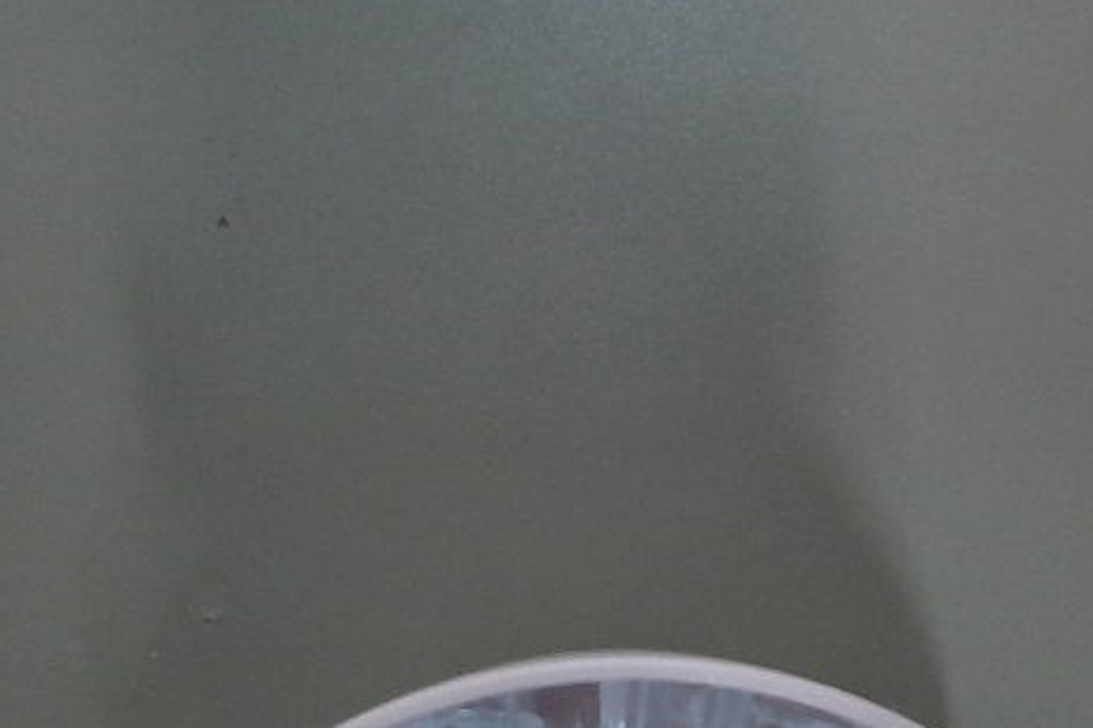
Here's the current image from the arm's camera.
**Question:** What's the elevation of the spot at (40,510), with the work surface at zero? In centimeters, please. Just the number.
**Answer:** 0.0

